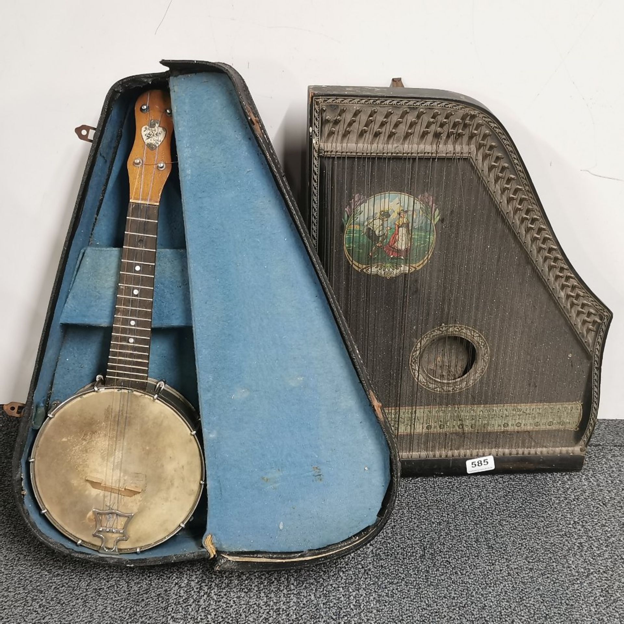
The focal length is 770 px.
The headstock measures 4.2 cm across.
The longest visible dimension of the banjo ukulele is 52.7 cm.
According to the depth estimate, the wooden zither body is 97.2 cm from the camera.
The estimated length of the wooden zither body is 53.0 cm.
